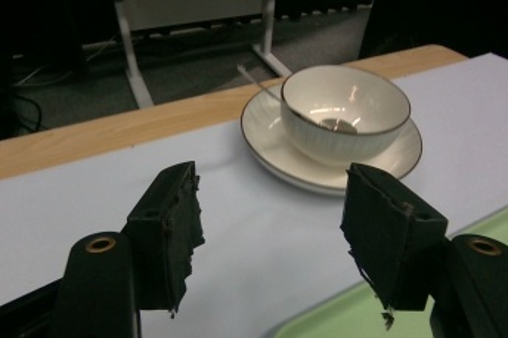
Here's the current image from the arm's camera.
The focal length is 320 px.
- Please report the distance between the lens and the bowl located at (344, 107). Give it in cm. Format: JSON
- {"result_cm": 33.7}
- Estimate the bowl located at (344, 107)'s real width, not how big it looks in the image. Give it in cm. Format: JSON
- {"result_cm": 11.0}
